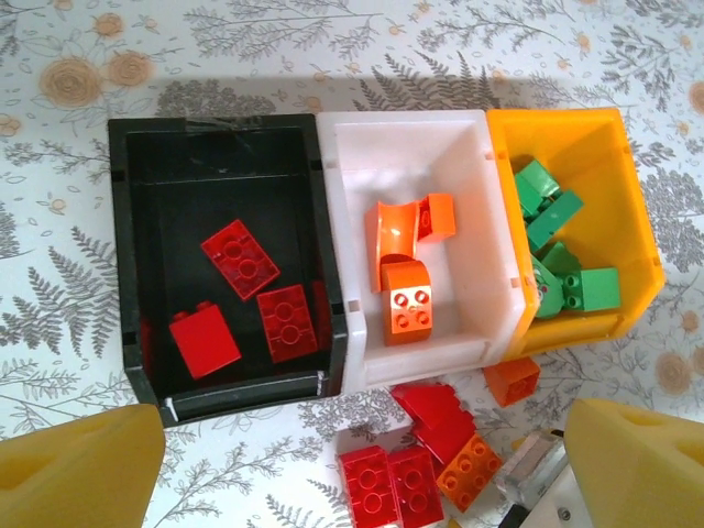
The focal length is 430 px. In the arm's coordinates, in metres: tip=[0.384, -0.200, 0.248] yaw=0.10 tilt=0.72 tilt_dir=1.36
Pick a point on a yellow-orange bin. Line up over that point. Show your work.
Yellow-orange bin: pixel (633, 237)
Where the gripper would land: (286, 383)
Gap right in the image ≈ 0.255 m
Gap up in the image ≈ 0.101 m
Image right, in the arm's axes = (cos(yaw), sin(yaw)) = (cos(0.10), sin(0.10)) = (0.995, 0.100)
Image up, in the arm's axes = (-sin(yaw), cos(yaw)) = (-0.100, 0.995)
Move = gap right × image right + gap up × image up = 0.255 × (0.995, 0.100) + 0.101 × (-0.100, 0.995) = (0.244, 0.126) m
Goal = tip + move = (0.384, -0.200) + (0.244, 0.126) = (0.628, -0.074) m
Distance to move = √(0.244² + 0.126²) = 0.275 m
Lined up before moving (within 0.02 m)? 0.275 ≥ 0.02, so no
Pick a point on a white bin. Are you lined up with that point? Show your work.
White bin: pixel (468, 208)
Where the gripper would land: (286, 383)
Gap right in the image ≈ 0.130 m
Gap up in the image ≈ 0.123 m
Image right, in the arm's axes = (cos(yaw), sin(yaw)) = (cos(0.10), sin(0.10)) = (0.995, 0.100)
Image up, in the arm's axes = (-sin(yaw), cos(yaw)) = (-0.100, 0.995)
Move = gap right × image right + gap up × image up = 0.130 × (0.995, 0.100) + 0.123 × (-0.100, 0.995) = (0.117, 0.135) m
Goal = tip + move = (0.384, -0.200) + (0.117, 0.135) = (0.501, -0.065) m
Distance to move = √(0.117² + 0.135²) = 0.179 m
Lined up (within 0.02 m)? 0.179 ≥ 0.02, so no
